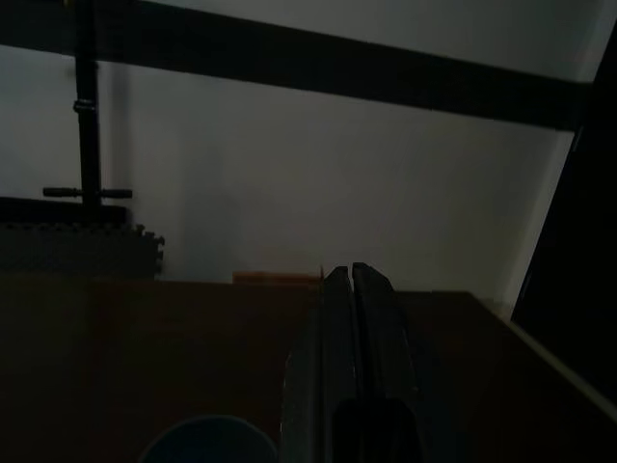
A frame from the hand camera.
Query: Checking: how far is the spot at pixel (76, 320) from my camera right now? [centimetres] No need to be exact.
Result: 50 centimetres
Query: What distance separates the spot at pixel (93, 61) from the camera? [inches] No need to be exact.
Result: 47 inches
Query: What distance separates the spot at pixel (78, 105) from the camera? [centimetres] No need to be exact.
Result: 118 centimetres
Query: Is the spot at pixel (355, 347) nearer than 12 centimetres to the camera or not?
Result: yes
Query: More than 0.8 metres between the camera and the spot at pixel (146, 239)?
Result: yes
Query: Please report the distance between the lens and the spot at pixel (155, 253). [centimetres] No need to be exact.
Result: 132 centimetres
